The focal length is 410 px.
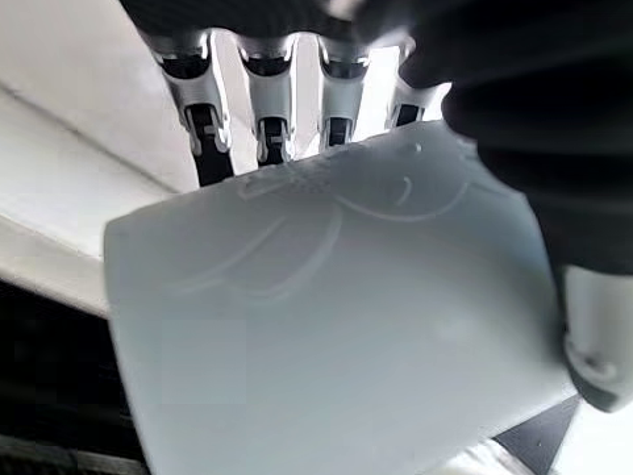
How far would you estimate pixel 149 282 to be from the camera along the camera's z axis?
92 millimetres

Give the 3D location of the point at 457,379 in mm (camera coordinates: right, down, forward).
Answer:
(32, 32, 91)

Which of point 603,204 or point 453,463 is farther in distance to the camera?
point 453,463

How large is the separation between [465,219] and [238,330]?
56 mm

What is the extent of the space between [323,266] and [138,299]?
0.040 meters

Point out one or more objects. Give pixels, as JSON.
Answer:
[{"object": "mug", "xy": [316, 332]}]

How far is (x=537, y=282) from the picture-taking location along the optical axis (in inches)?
3.50

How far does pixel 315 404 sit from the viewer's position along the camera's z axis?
8.8cm

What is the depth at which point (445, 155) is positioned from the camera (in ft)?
0.334

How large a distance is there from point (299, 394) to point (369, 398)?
15 millimetres

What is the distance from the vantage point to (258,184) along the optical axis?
0.104m

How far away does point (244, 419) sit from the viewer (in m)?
0.085

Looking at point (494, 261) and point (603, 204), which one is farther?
point (494, 261)

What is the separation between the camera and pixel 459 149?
103mm

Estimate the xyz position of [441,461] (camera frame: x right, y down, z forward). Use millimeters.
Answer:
(30, 53, 96)

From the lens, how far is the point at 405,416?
3.53 inches

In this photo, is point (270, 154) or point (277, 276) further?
point (270, 154)
